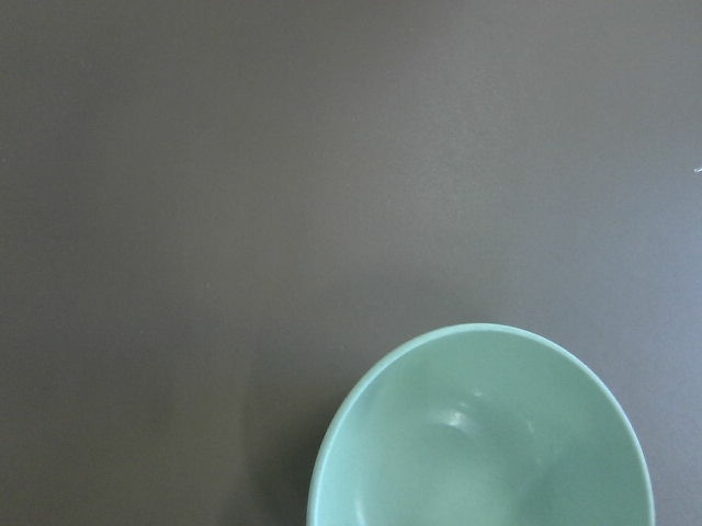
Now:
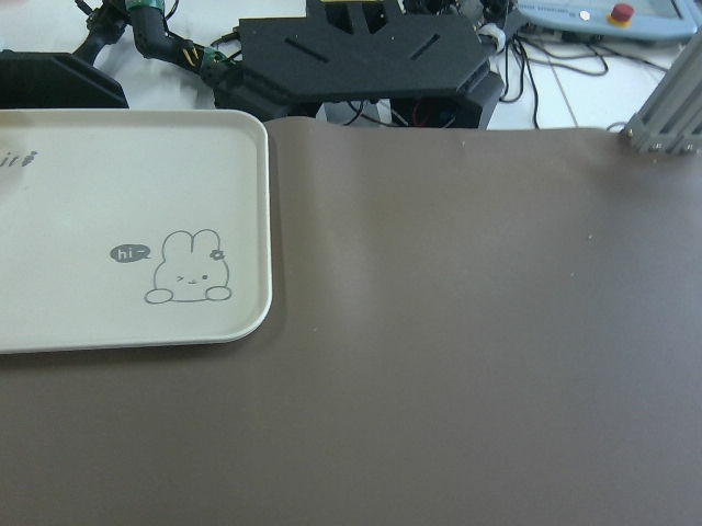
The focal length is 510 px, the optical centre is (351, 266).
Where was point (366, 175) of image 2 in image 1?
out of view
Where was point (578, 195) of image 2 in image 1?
out of view
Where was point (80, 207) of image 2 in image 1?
out of view
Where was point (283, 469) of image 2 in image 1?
out of view
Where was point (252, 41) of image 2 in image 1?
out of view
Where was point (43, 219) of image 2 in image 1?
out of view
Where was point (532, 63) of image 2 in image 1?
out of view
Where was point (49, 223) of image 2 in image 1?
out of view
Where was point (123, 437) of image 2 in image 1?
out of view
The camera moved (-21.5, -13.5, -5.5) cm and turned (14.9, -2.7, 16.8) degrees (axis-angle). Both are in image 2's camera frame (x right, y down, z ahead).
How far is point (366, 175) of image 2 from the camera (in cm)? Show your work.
In image 1: out of view, so can't triangulate
Depth by eye ~ 44.2 cm
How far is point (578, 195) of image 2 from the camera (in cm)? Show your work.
In image 1: out of view, so can't triangulate
Depth by eye ~ 45.2 cm
